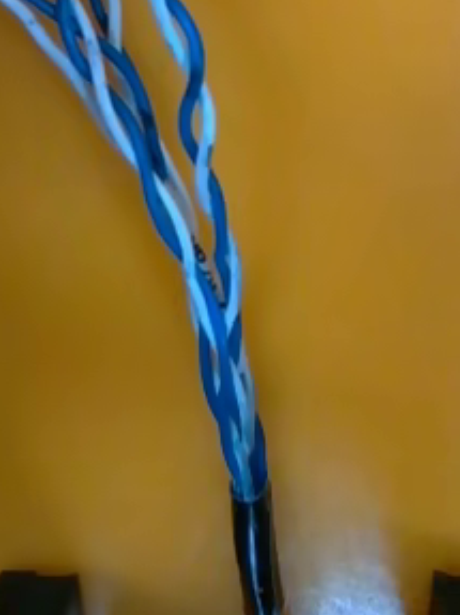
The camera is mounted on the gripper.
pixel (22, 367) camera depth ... 0.095 meters
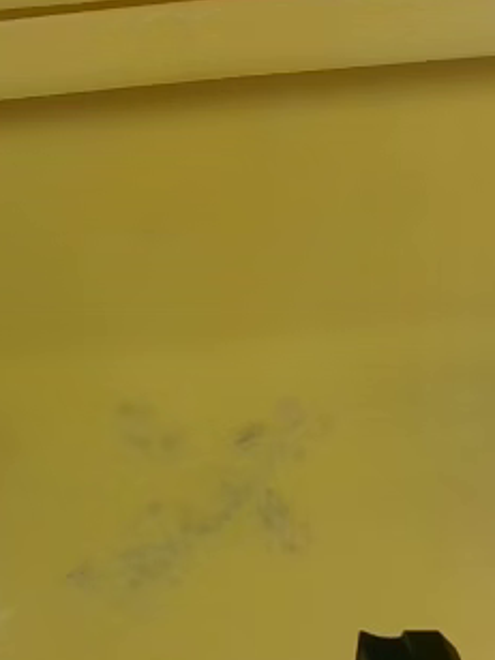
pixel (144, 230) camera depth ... 0.236 meters
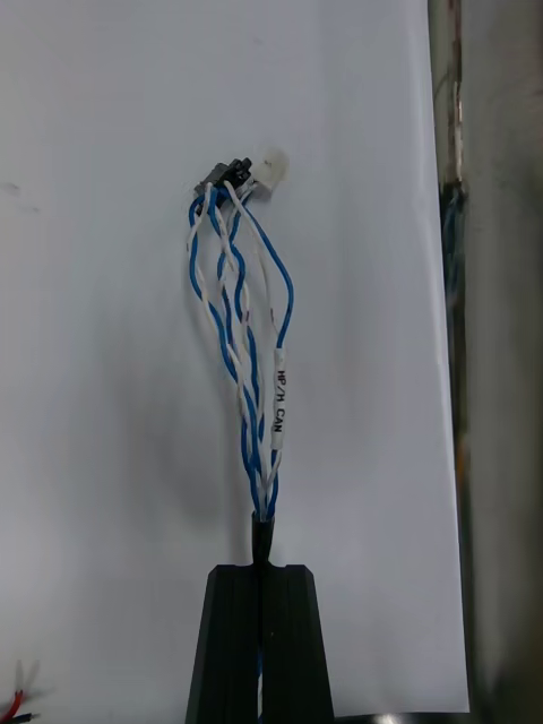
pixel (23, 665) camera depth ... 0.123 meters
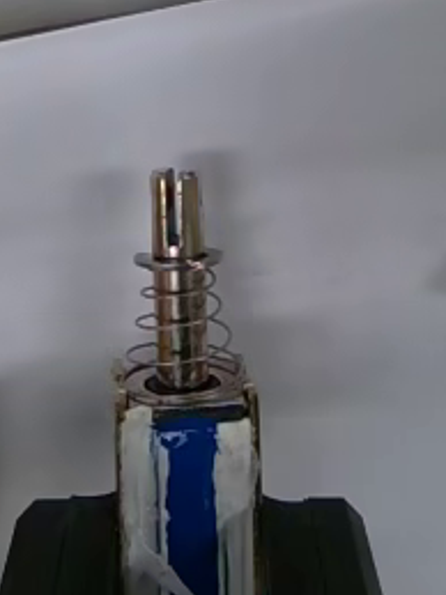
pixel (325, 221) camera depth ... 0.113 meters
